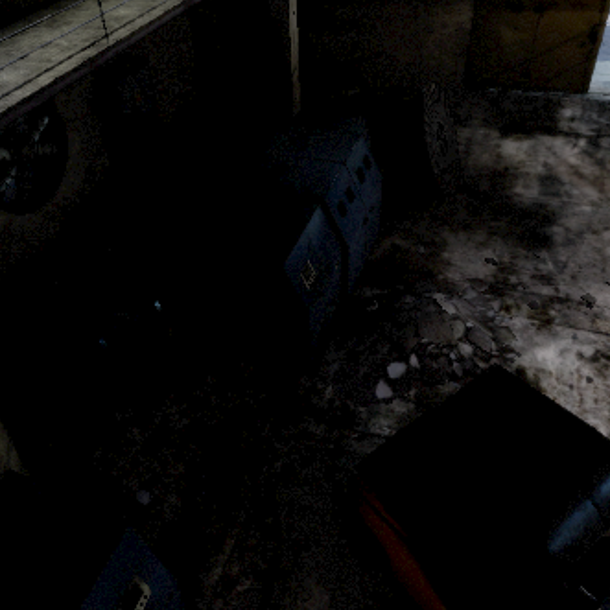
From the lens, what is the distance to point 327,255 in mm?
8441

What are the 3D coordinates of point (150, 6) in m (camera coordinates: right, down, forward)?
(-2.46, -4.77, 8.65)

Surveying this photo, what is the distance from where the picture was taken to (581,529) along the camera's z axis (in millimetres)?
4564

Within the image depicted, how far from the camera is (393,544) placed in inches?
233

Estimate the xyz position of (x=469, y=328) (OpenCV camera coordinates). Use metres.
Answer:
(2.15, 0.25, 8.66)

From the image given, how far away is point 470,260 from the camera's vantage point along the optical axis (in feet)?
33.6

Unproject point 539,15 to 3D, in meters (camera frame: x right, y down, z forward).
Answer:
(5.23, -6.72, 13.96)

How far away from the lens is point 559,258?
10.2 m

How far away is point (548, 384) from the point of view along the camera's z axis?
8.36 m

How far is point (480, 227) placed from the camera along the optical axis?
35.8 feet

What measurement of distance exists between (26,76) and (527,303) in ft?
25.4

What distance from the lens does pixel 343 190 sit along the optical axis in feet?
29.3

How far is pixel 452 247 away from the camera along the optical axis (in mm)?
10507
